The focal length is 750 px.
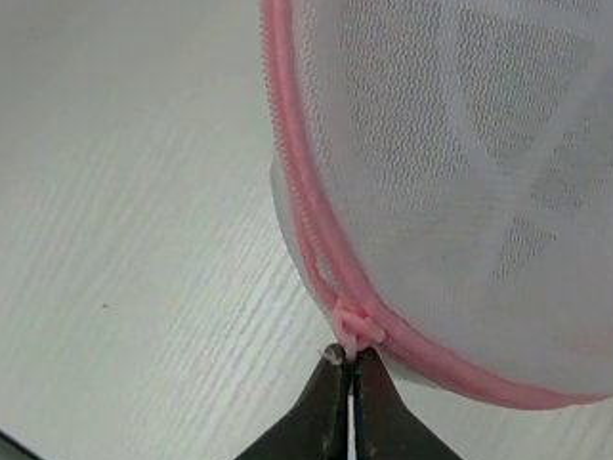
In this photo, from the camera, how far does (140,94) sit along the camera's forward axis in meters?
0.313

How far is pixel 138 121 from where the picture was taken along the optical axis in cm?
31.2

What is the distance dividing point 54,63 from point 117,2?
3.7cm

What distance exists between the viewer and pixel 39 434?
314mm

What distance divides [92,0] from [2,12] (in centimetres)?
4.3

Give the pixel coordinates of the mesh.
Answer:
(592, 84)

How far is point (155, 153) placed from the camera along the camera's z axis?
0.309 meters

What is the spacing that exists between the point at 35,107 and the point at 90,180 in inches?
1.62

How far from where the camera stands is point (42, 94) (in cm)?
32.5

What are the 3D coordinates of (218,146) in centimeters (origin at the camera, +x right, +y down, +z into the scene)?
(-3.4, -3.3, 30.2)

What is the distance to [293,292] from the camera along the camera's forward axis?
0.290 metres

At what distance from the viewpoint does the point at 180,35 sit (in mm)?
310

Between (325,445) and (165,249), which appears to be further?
(165,249)

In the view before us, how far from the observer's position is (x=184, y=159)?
30.6cm

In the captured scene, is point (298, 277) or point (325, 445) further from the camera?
point (298, 277)

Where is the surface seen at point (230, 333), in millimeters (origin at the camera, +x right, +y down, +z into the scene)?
(-30, 41, 295)

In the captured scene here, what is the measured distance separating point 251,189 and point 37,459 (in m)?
0.144

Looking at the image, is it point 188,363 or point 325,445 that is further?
point 188,363
